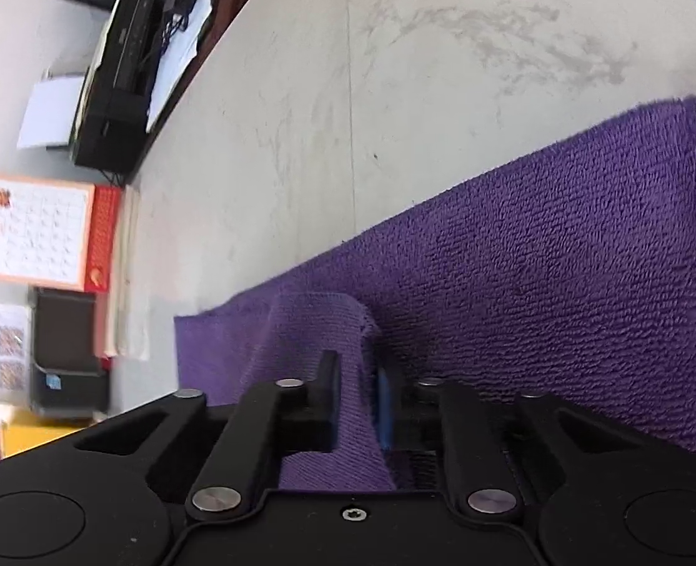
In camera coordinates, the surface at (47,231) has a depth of 23.7 in.
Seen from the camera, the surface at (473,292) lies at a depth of 5.5 in.
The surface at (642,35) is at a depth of 3.8 in.
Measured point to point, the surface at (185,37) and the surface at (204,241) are 18.5 in apart.
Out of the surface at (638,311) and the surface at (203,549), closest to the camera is the surface at (203,549).
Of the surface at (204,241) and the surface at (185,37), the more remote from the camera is the surface at (185,37).
